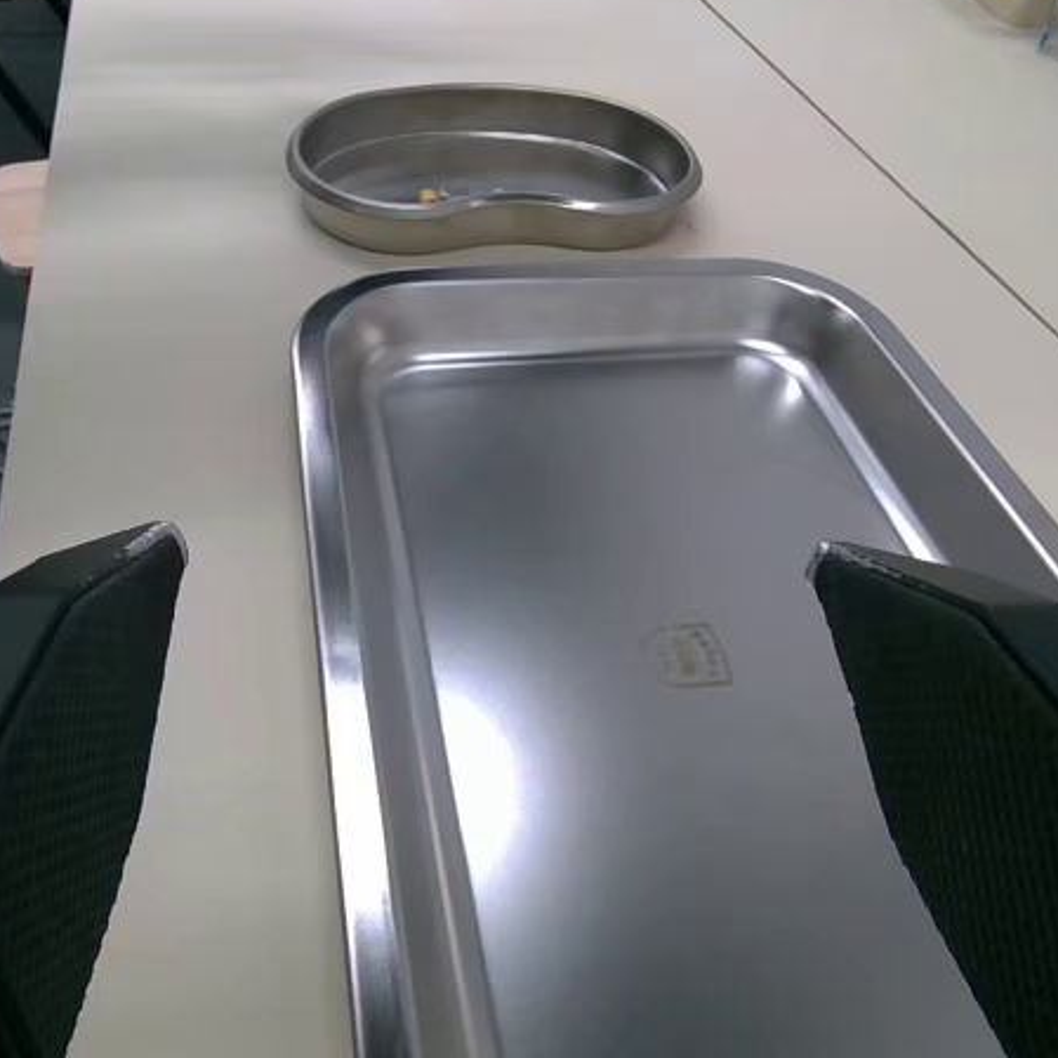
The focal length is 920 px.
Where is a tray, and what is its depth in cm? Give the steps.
Pixel: (439, 168)
Edge pixels: (291, 173), (698, 163)
Span in the image = √((698 − 291)² + (173 − 163)²) = 407 px
Physical span ≈ 17.1 cm
Distance from the camera = focal length × physical span / span in the image = 920 × 17.1 / 407 = 38.7 cm
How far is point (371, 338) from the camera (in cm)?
31.2
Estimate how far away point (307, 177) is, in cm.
36.3
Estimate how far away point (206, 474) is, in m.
0.285
